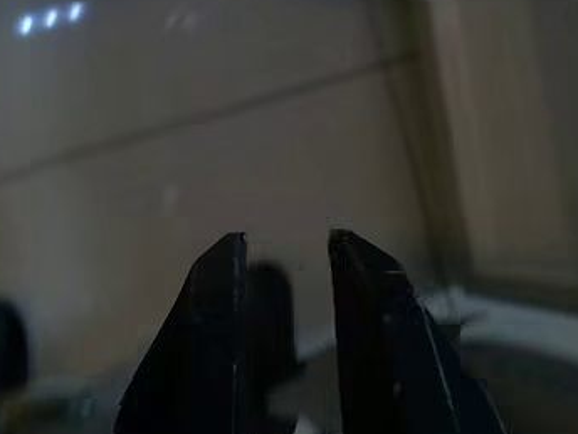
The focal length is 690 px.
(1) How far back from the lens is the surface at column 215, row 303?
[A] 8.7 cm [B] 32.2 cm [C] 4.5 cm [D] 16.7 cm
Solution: [A] 8.7 cm
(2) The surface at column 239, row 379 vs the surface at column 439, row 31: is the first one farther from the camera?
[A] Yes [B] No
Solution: [B] No
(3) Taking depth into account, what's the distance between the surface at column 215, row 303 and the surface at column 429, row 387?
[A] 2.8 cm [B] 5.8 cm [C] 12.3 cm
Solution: [A] 2.8 cm
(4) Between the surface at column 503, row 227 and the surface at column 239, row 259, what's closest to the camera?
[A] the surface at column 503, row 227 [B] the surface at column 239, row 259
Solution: [B] the surface at column 239, row 259
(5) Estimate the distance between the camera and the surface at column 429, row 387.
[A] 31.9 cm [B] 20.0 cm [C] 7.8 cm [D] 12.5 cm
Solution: [C] 7.8 cm
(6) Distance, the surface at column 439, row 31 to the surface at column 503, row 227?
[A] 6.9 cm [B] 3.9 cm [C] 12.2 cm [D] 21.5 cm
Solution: [D] 21.5 cm
